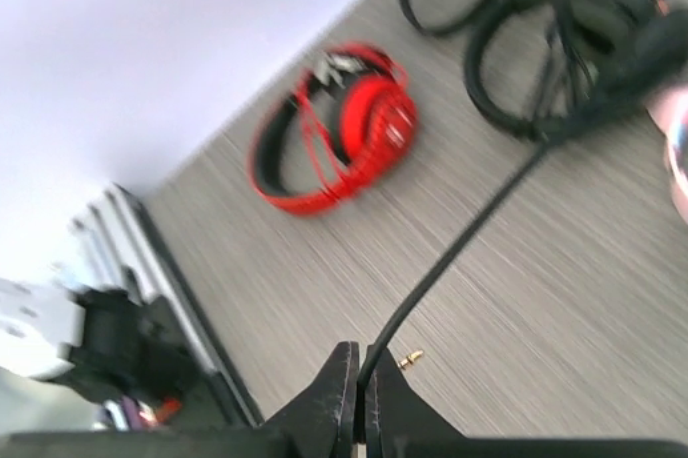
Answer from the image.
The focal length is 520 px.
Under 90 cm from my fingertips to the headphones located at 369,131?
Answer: Yep.
